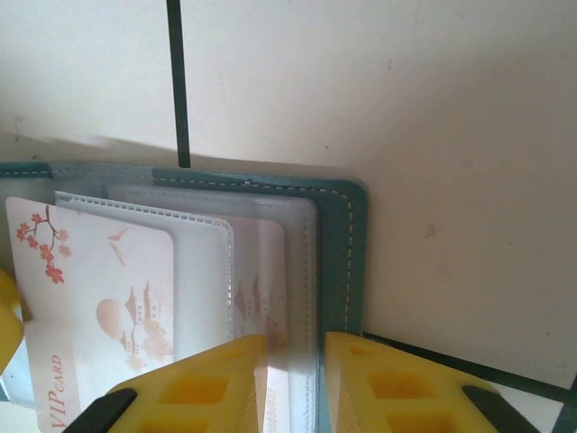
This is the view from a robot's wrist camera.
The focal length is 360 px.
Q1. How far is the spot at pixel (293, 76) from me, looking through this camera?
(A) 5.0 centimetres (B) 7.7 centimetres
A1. B

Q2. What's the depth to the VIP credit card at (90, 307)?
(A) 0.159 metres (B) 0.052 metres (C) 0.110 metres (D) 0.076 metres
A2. C

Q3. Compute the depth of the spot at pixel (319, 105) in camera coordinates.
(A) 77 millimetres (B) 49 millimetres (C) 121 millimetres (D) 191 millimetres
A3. A

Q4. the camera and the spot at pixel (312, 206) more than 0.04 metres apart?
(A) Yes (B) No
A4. A

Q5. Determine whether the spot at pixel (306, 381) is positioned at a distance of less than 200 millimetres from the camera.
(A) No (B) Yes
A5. B

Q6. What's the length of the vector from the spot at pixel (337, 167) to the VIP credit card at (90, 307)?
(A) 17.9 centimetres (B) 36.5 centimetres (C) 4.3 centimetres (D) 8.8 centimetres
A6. D

